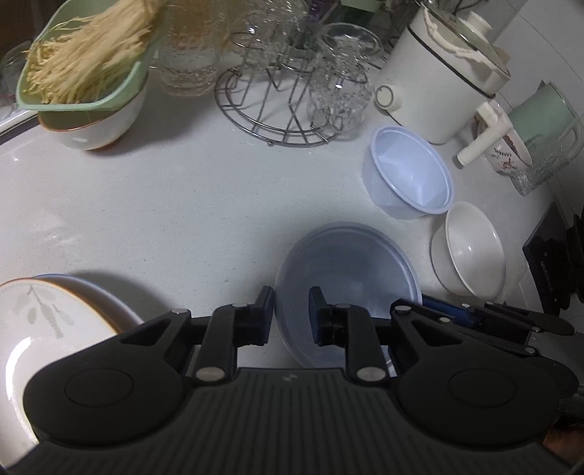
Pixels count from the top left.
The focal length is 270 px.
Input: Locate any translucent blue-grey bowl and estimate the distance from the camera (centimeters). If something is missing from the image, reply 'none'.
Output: (347, 270), 22 cm
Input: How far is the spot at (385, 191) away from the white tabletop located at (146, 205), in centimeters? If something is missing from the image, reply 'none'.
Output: 23 cm.
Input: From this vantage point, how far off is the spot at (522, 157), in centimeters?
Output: 42 cm.
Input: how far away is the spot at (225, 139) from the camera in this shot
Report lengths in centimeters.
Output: 27 cm.
